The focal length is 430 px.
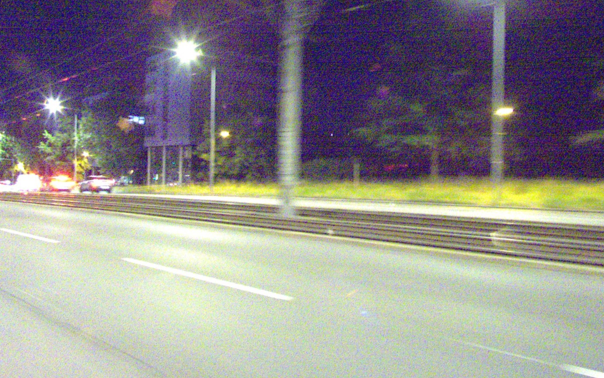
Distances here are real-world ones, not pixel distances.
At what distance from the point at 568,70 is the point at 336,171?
44592 millimetres

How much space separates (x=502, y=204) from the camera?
74.2ft

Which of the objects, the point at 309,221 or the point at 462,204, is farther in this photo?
the point at 462,204

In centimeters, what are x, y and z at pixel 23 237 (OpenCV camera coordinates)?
(-633, 107, 932)

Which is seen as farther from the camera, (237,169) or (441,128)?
(237,169)

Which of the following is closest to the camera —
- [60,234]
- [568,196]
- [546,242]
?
[546,242]

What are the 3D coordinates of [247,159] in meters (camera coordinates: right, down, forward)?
(-5.67, -2.98, 43.63)

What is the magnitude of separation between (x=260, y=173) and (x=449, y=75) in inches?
862

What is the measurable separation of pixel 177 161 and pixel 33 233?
177 feet

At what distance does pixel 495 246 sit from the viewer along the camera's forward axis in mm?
8945

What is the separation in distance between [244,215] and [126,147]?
40.7 meters

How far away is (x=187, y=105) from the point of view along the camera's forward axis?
58671mm

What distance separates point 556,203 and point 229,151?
32.1m

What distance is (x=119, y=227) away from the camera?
10661 mm

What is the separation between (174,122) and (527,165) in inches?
1759

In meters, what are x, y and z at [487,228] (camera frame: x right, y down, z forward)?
(4.47, 0.91, 11.00)

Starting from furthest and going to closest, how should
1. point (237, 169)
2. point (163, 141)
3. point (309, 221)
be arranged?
point (163, 141), point (237, 169), point (309, 221)

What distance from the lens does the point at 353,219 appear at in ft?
43.3

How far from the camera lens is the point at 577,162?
141 feet

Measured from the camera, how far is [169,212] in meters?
15.4

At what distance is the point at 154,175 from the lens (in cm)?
6774

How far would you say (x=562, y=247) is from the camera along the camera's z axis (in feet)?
27.5

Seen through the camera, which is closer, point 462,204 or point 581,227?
point 581,227
